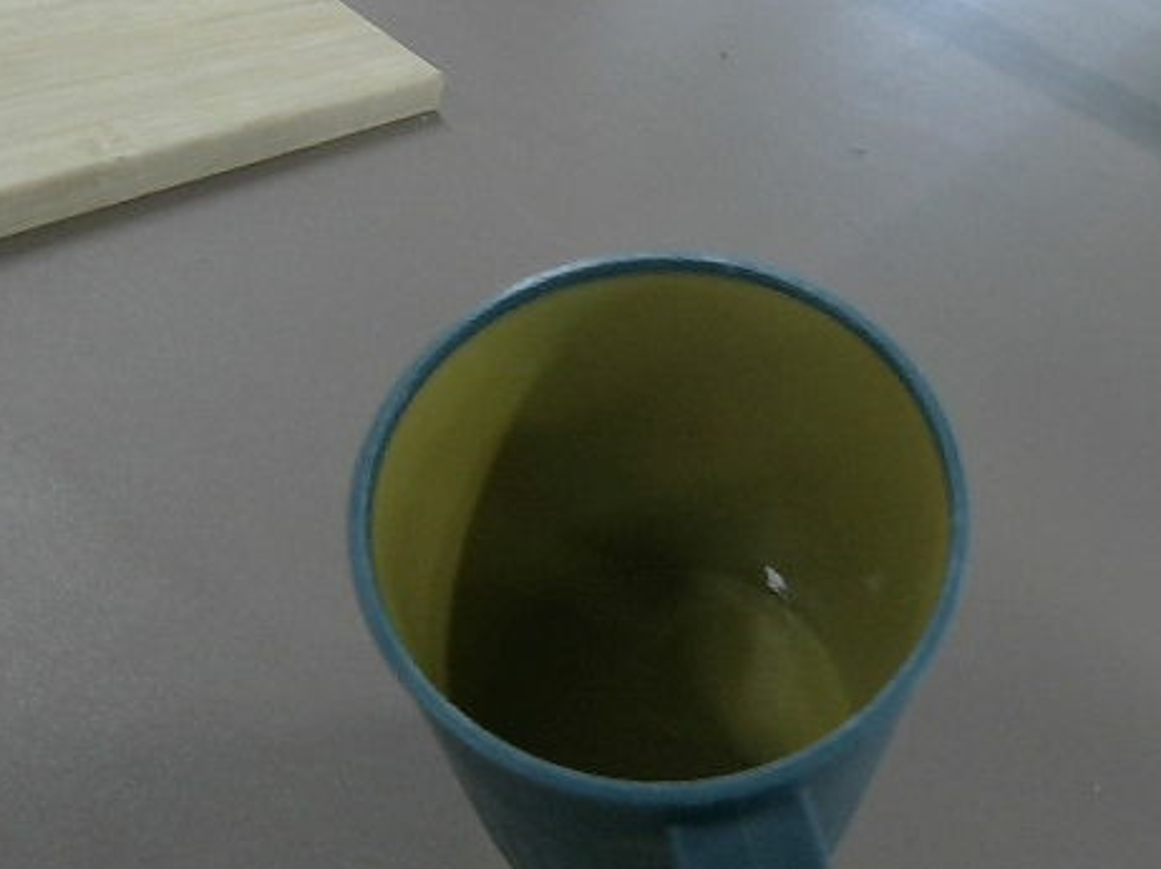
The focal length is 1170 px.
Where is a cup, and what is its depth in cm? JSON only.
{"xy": [739, 457], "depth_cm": 20.0}
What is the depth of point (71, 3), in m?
0.42
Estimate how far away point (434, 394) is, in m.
0.17
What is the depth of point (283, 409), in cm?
32.9
